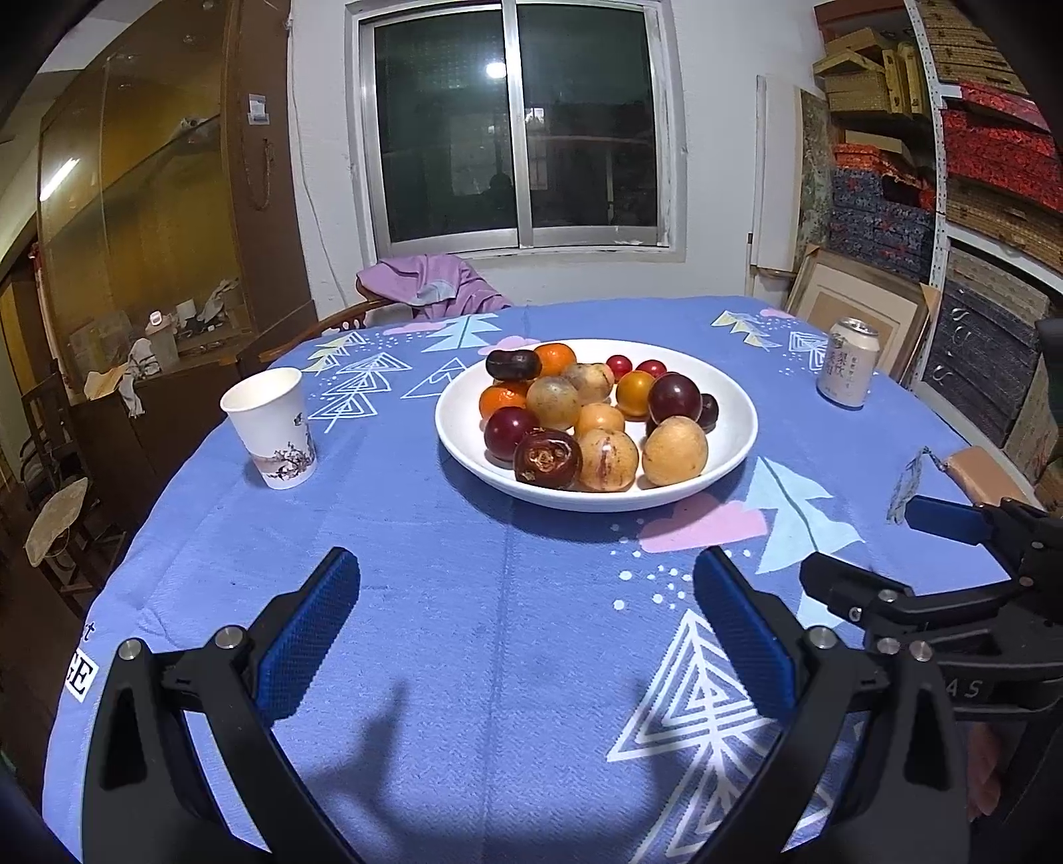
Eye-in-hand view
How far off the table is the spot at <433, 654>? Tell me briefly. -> Measured up from the table, the spot at <433, 654> is at 0.0 centimeters.
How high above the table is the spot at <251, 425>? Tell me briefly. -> The spot at <251, 425> is 6.4 centimeters above the table.
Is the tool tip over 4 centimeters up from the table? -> Yes
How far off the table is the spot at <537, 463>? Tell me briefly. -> Measured up from the table, the spot at <537, 463> is at 4.1 centimeters.
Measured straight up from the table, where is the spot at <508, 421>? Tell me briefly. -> Measured up from the table, the spot at <508, 421> is at 4.2 centimeters.
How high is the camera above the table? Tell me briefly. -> The lens's height over the table is 19.1 centimeters.
